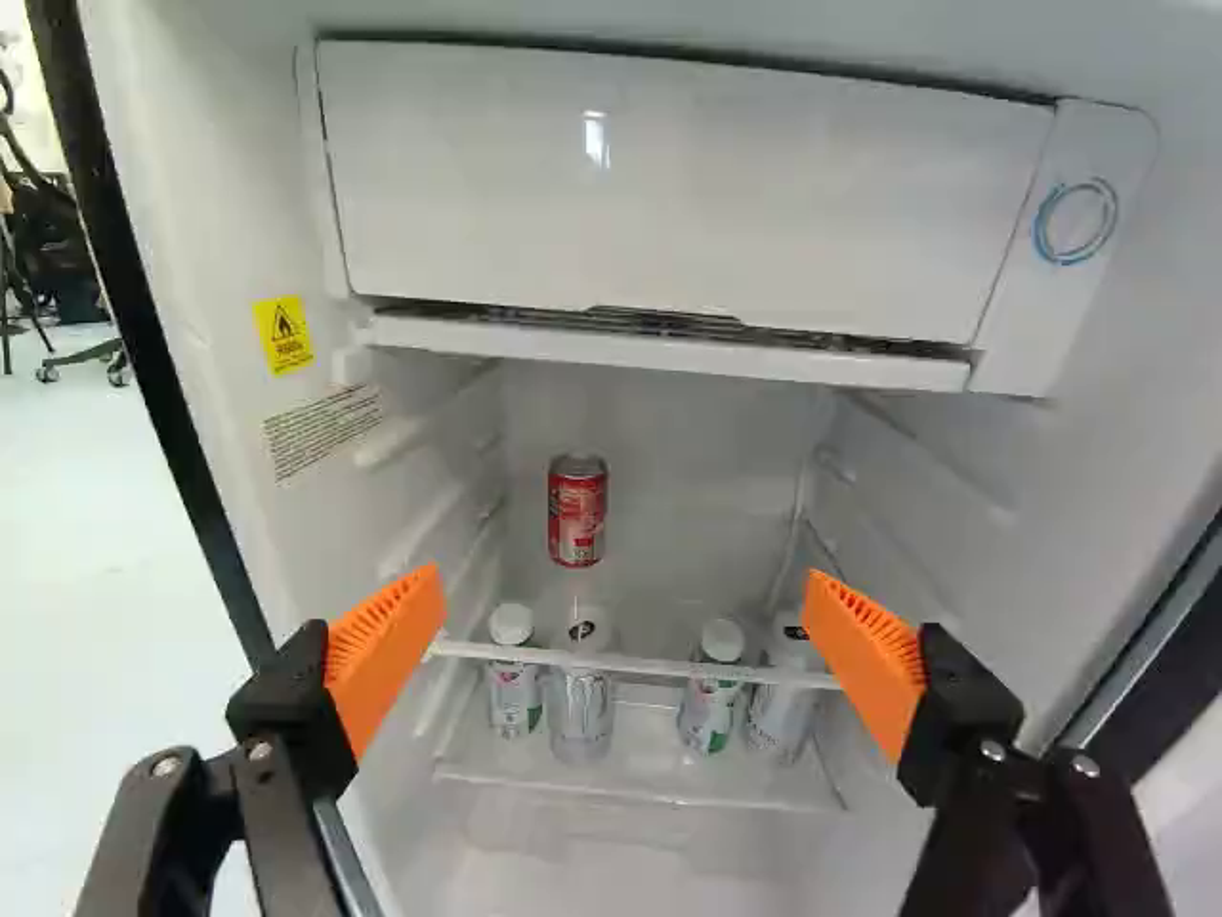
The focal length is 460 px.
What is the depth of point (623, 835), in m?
0.554
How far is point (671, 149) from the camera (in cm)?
20.4
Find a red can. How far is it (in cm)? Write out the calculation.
Location: (577, 509)
Edges: (578, 455), (578, 568)
Span in pixels = 568 - 455 = 113 px
Real span ≈ 11.2 cm
Depth = focal length * real span / span in pixels = 460 * 11.2 / 113 = 45.6 cm
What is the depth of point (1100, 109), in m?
0.193
